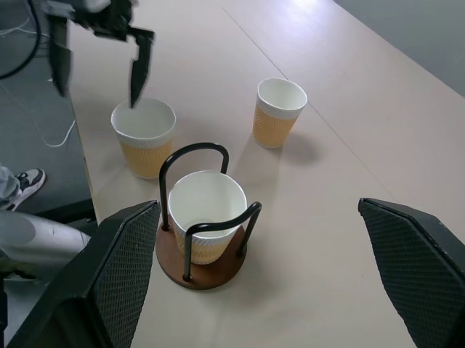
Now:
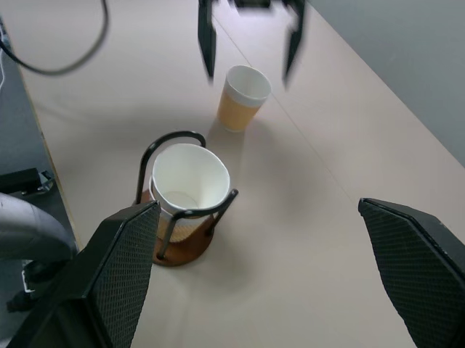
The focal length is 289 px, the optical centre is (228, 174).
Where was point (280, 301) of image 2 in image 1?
[325, 334]
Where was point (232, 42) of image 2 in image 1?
[268, 60]
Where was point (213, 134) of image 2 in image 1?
[247, 152]
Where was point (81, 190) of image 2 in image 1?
[115, 210]
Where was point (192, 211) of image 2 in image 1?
[205, 225]
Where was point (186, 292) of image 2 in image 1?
[215, 317]
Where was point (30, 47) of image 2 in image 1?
[81, 84]
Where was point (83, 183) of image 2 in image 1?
[118, 203]
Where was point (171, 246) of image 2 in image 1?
[197, 267]
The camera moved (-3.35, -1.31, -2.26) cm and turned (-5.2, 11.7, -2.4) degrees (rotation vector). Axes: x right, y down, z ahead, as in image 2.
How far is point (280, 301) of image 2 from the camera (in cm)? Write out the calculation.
Same point in image 1: (325, 334)
Lens distortion: small
Corrected for the turn = (325, 334) rotated by (5.2, -11.7, 2.4) degrees = (254, 298)
Disparity in x = 254 - 280 = -26 px
Pixels from centre = 254 - 228 = 26 px
Depth = (focal length · move right - pixels from centre · move ahead) / disparity = (289 · (-3.35) - 26 · (-2.26)) / (-26) = (-968.15 - (-58.76)) / (-26) = -909.39 / (-26) = 35.0 cm
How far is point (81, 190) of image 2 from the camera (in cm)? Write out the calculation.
Same point in image 1: (115, 210)
Lens distortion: small
Corrected for the turn = (115, 210) rotated by (5.2, -11.7, 2.4) degrees = (40, 179)
Disparity in x = 40 - 81 = -41 px
Pixels from centre = 40 - 228 = -188 px
Depth = (focal length · move right - pixels from centre · move ahead) / disparity = (289 · (-3.35) - (-188) · (-2.26)) / (-41) = (-968.15 - 424.88) / (-41) = -1393.03 / (-41) = 34.0 cm
